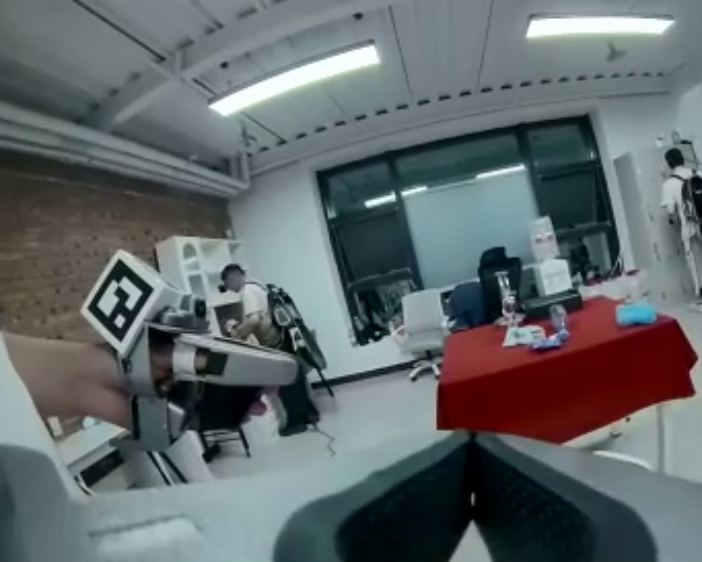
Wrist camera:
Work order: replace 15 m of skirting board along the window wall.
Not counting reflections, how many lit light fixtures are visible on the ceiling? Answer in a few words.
Two light fixtures
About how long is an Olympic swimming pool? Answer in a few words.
50 metres
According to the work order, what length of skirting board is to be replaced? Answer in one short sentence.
The work order calls for 15 m of skirting board.
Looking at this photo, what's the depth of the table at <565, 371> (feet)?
About 2.5 feet
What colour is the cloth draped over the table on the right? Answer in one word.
Red
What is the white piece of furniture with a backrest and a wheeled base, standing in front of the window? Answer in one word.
Chair
